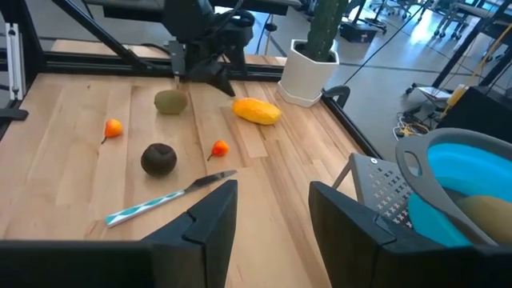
Question: In a left-to-right mirrored copy of this picture, which half holds the part of the blue bowl at (x=472, y=171): left or right?
Answer: left

Question: Would shoving the olive-brown oval fruit at (x=158, y=159) rightward bring it closer to the middle of the picture?
Answer: yes

Question: To tow the olive-brown oval fruit at (x=158, y=159) further from the centre of the photo, which side of it should the rope be tied to, right or left?
Answer: left

